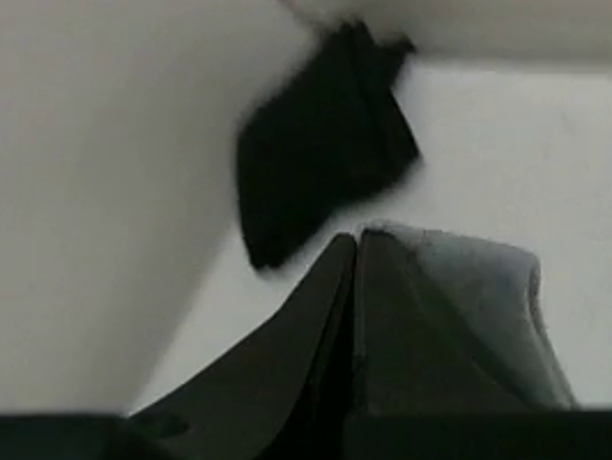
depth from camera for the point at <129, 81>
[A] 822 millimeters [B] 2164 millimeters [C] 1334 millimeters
[A]
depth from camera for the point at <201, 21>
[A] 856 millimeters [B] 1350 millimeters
[A]
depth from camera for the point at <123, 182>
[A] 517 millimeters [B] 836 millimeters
[B]
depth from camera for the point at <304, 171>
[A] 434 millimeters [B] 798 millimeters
[B]
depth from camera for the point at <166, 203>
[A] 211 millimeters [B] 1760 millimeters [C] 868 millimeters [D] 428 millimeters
[C]
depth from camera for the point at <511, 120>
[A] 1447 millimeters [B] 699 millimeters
[B]
